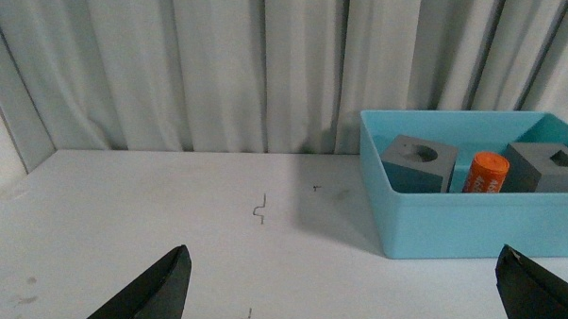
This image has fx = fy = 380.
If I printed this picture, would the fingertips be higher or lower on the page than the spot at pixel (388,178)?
lower

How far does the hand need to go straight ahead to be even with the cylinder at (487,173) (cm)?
~32.0 cm

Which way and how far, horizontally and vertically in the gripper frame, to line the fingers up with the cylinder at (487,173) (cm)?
right by 22.0 cm, then down by 16.4 cm

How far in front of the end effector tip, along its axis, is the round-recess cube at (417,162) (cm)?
~35.8 cm

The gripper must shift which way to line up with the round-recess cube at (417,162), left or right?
right

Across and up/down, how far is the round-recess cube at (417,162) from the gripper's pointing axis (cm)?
right by 14.5 cm, then down by 17.0 cm

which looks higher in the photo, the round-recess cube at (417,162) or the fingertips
the round-recess cube at (417,162)

